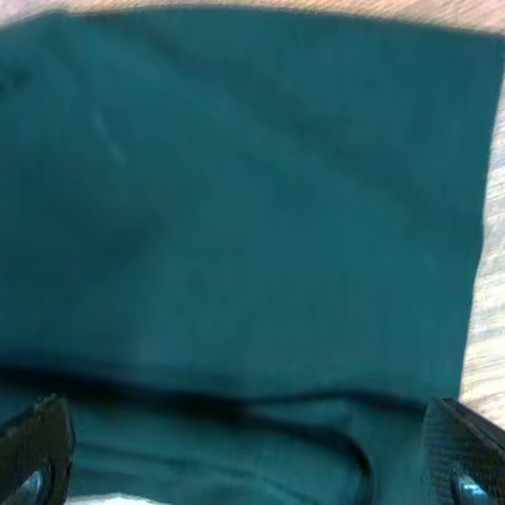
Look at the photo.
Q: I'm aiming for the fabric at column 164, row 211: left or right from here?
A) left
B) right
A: A
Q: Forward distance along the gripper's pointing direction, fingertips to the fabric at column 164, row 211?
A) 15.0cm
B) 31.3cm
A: A
